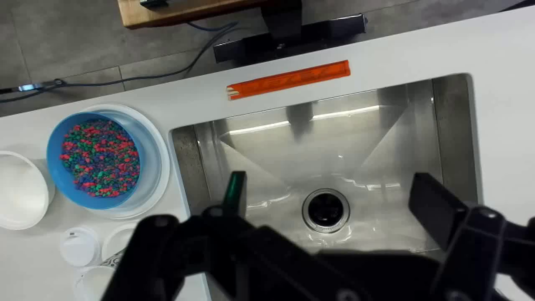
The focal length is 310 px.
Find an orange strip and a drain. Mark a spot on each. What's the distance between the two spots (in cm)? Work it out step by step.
Orange strip: at (288, 79), depth ≈ 55.2 cm
Drain: at (326, 210), depth ≈ 76.9 cm
Difference across the image ≈ 29.8 cm
Depth difference = 76.9 - 55.2 = 21.7 cm
Total distance = √(difference across the image² + depth difference²) = √(29.8² + 21.7²) = 36.9 cm
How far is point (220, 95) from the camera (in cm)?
56.7
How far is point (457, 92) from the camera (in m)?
0.573
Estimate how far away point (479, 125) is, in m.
0.539
